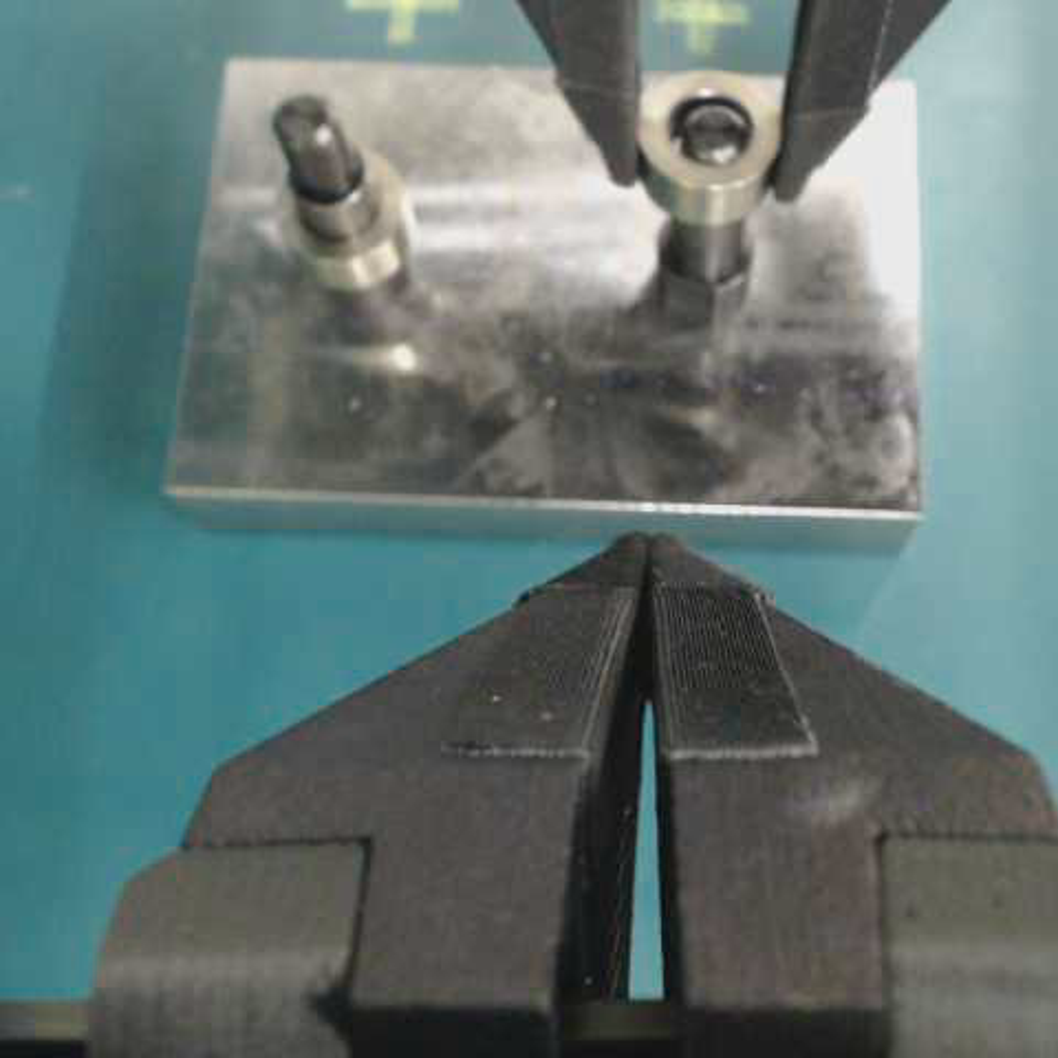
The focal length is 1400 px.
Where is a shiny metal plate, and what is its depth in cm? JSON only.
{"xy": [508, 395], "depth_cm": 28.0}
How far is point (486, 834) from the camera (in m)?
0.081
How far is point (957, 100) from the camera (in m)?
0.326
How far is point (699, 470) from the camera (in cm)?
27.5
